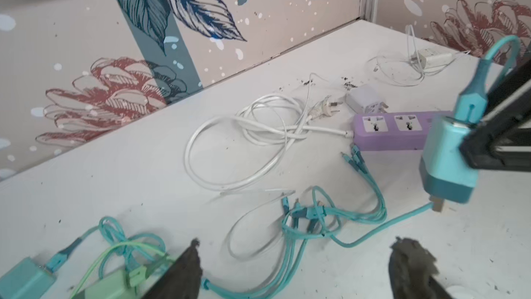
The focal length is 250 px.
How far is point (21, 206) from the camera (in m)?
0.368
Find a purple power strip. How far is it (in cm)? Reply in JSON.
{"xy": [387, 130], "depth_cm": 37.5}
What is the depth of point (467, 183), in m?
0.151
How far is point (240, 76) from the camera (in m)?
0.591
